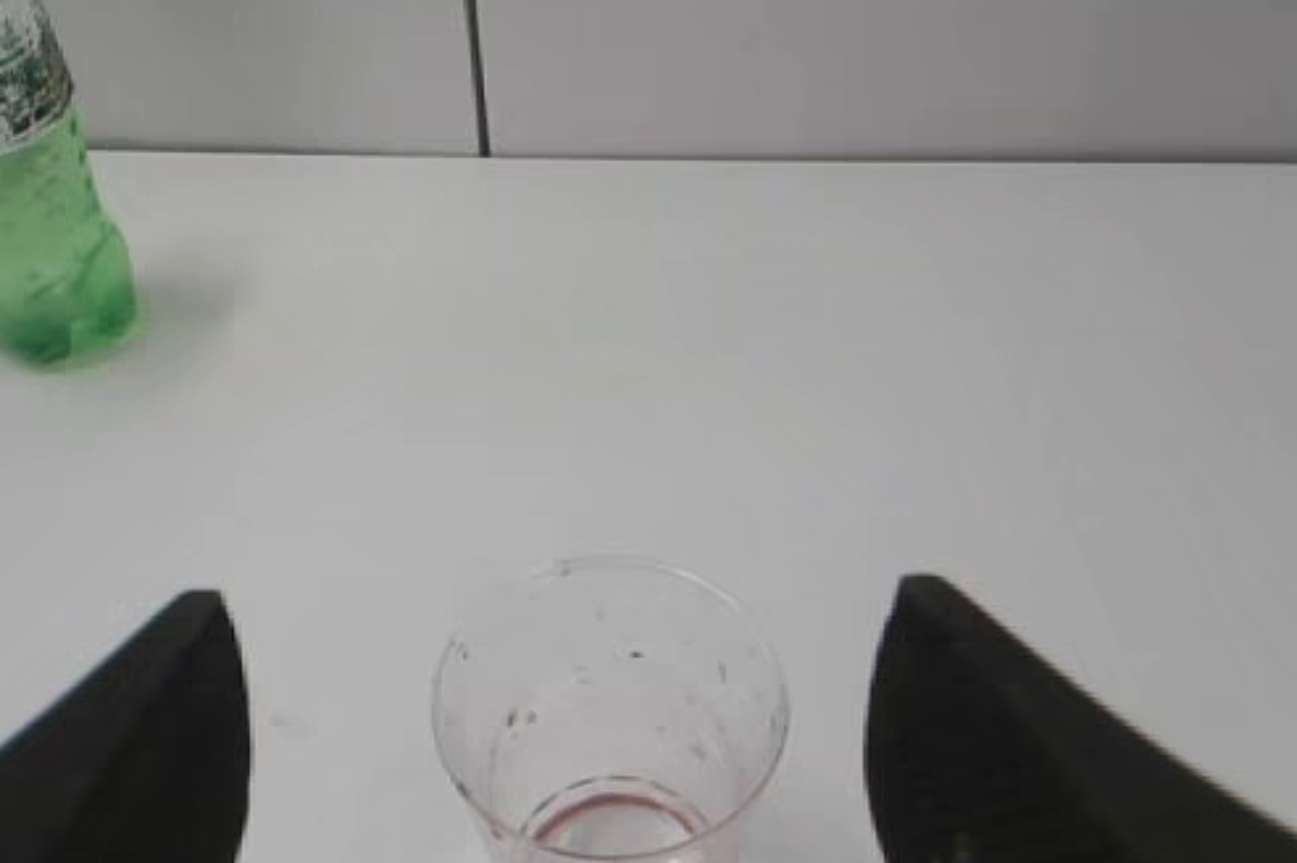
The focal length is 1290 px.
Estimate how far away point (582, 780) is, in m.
0.351
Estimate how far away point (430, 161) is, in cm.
56.3
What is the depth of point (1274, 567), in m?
0.393
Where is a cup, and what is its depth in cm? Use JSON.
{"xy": [609, 769], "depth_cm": 35.3}
